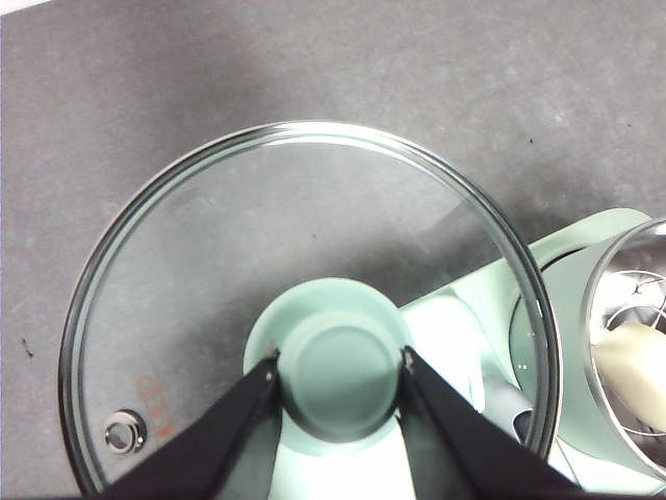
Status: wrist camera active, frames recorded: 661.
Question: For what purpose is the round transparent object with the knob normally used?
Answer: Covering a pot or pan.

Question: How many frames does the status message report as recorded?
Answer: The status message reports 661 recorded frames.

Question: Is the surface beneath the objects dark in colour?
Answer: Yes, it is.

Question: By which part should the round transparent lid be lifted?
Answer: By its central knob.

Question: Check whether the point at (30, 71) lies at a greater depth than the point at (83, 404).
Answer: yes

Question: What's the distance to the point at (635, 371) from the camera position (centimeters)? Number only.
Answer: 28.2

